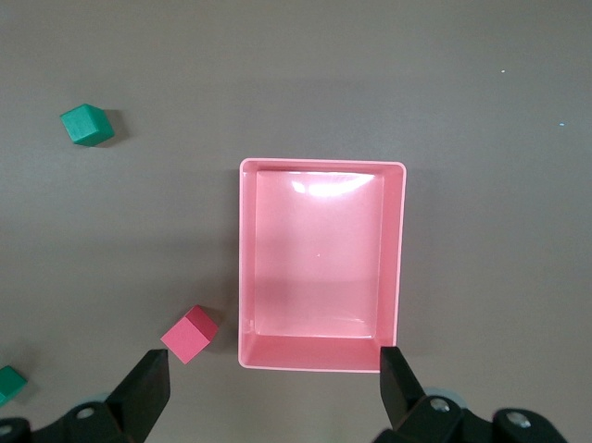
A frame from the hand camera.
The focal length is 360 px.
At what distance from the camera does point (x=558, y=373) appear? Answer: 63.8cm.
Let me know the depth of point (x=224, y=198). Answer: 62.4cm.
Find the distance between point (x=111, y=137) and the camera. Answer: 61.9cm.
Estimate the real-world distance between point (x=260, y=166) and point (x=224, y=198). Answer: 9.1cm.
Camera distance of point (x=260, y=166)? Answer: 58.6cm.
is point (x=64, y=26) further away than 20cm from cam Answer: Yes.
Point (x=97, y=61): less than 30cm from camera? Answer: No.
